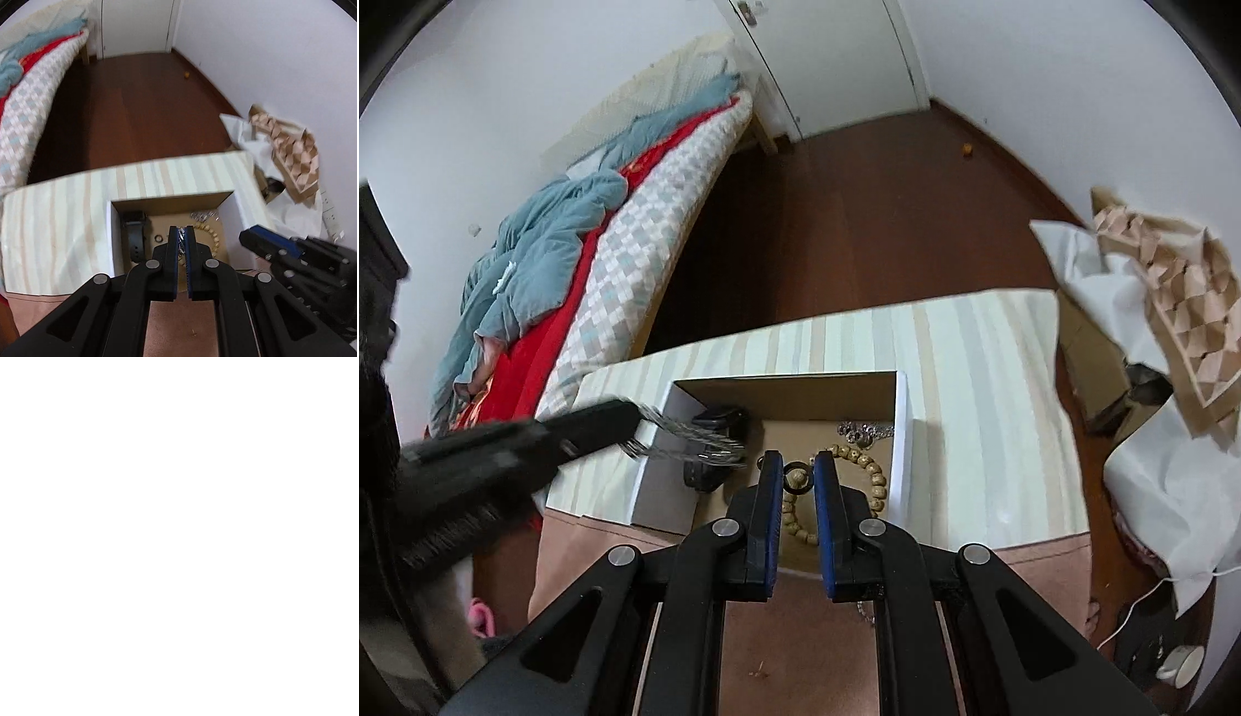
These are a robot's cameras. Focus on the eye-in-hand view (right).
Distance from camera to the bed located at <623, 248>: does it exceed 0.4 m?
yes
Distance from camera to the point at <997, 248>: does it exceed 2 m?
no
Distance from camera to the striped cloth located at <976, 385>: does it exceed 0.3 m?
no
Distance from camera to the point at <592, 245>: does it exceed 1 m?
no
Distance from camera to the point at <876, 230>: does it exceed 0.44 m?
yes
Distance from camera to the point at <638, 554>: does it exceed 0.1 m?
no
